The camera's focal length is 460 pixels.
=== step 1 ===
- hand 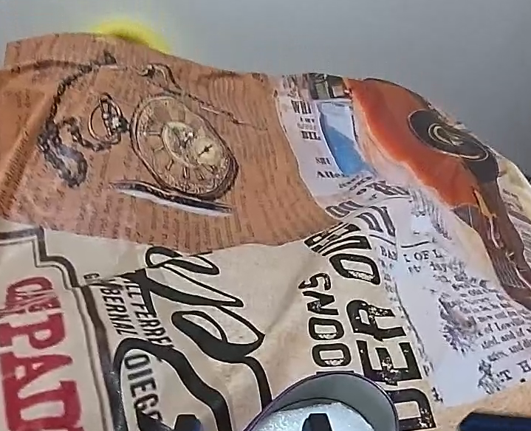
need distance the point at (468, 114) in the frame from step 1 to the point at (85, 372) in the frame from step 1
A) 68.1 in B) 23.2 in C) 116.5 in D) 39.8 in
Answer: A
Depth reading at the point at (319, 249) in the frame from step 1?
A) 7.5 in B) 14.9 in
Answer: B
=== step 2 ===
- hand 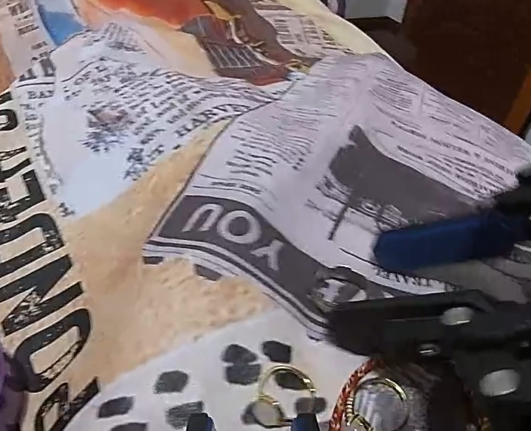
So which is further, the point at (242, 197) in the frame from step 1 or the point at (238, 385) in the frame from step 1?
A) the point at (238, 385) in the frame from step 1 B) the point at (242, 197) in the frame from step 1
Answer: B
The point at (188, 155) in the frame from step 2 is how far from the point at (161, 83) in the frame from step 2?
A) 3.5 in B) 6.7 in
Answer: A
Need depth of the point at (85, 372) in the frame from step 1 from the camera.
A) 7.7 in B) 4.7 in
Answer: A
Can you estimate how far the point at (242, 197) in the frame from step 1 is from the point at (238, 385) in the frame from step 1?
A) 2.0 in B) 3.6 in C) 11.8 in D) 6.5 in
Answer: C
